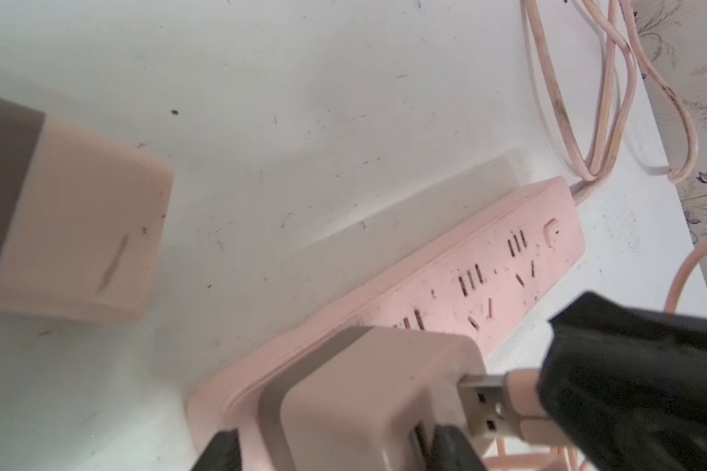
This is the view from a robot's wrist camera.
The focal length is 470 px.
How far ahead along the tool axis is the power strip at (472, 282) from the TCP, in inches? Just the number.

3.6

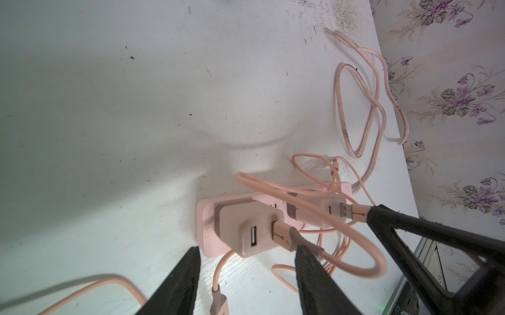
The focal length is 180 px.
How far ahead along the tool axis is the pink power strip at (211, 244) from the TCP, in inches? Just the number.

1.5

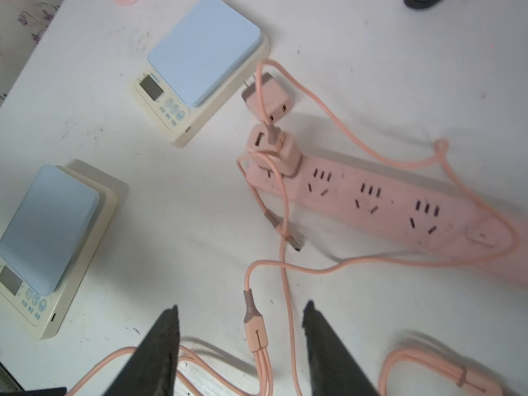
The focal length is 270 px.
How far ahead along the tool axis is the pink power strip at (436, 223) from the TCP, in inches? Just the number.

4.5

